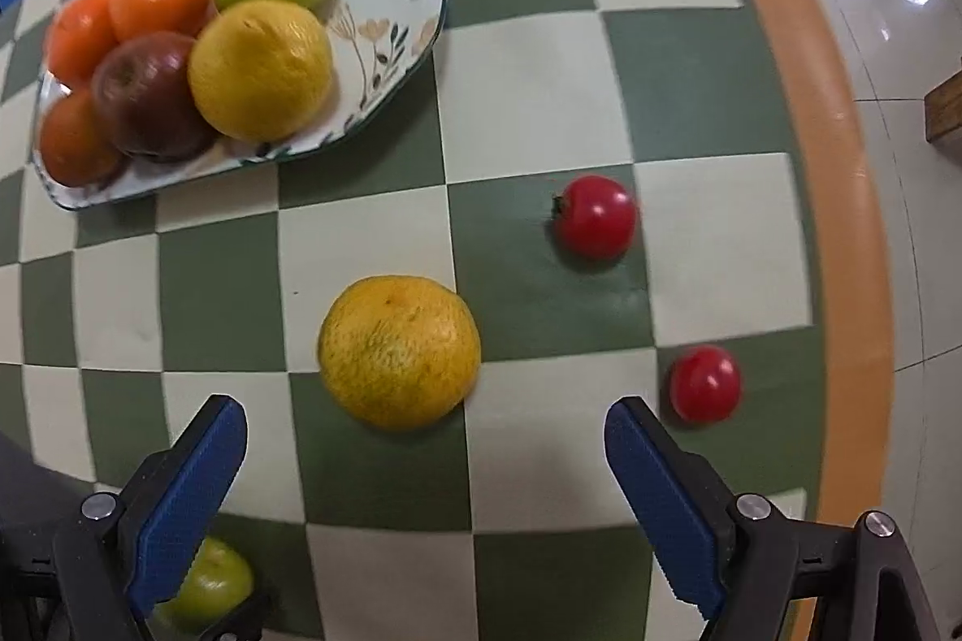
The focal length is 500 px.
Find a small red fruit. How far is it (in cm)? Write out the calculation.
Location: (596, 214)
Edges: (582, 256), (606, 177)
Size in pixels = √((606 - 582)² + (256 - 177)²) = 83 px
Actual size ≈ 3.1 cm
Depth = focal length · actual size / size in pixels = 500 · 3.1 / 83 = 18.7 cm
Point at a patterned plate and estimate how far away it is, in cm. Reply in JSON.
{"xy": [384, 15], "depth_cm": 21.6}
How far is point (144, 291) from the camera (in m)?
0.248
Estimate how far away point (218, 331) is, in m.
0.234
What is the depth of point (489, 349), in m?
0.202
